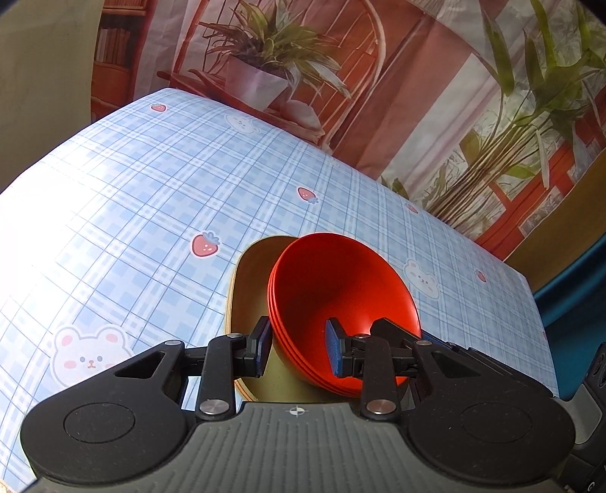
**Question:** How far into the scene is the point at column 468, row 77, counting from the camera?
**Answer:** 35.5 cm.

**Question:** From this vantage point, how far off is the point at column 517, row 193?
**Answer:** 45.3 cm.

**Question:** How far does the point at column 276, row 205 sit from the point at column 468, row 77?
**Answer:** 41.6 cm.

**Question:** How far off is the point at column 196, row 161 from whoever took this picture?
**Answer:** 30.1 cm.

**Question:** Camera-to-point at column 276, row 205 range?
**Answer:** 31.1 cm.

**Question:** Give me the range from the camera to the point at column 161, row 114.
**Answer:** 33.4 cm.

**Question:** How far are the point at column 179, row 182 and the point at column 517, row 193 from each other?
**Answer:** 61.8 cm.

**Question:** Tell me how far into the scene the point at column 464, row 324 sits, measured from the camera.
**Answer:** 32.5 cm.

